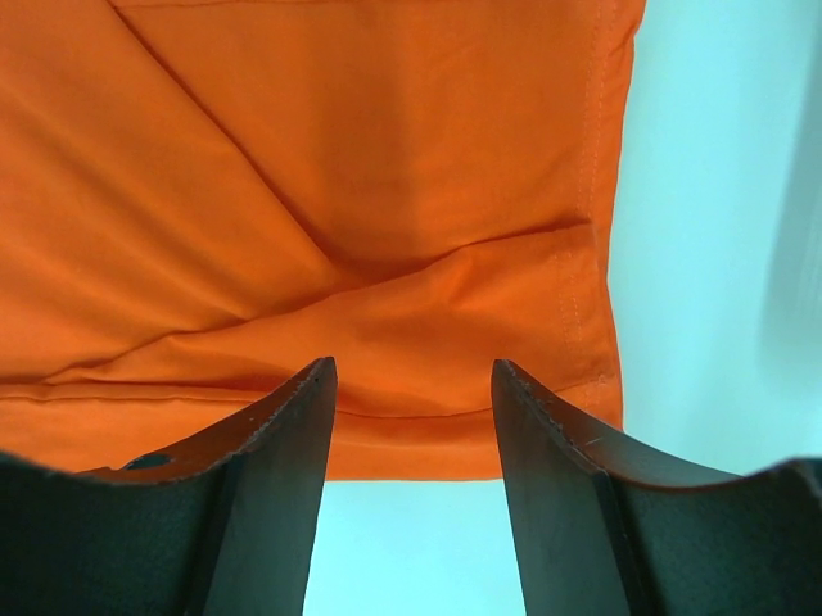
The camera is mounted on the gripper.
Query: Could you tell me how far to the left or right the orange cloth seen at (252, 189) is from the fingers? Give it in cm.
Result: Roughly 6.9 centimetres to the left.
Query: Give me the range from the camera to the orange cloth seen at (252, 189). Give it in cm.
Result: The orange cloth seen at (252, 189) sits about 21.4 centimetres away.
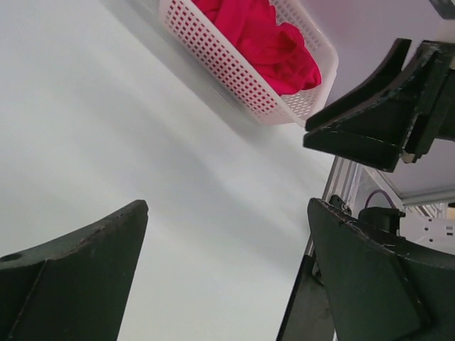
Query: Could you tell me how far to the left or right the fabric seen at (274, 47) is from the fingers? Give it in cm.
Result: Roughly 8.3 centimetres to the right.
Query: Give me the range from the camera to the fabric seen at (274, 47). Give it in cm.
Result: The fabric seen at (274, 47) sits about 49.7 centimetres away.
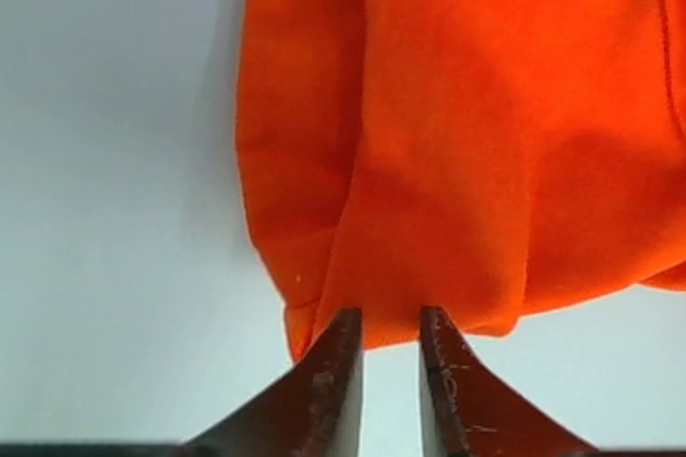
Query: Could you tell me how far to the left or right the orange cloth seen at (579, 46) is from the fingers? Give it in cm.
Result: Roughly 4.1 centimetres to the right.
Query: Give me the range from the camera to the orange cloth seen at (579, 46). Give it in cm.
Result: The orange cloth seen at (579, 46) sits about 15.1 centimetres away.
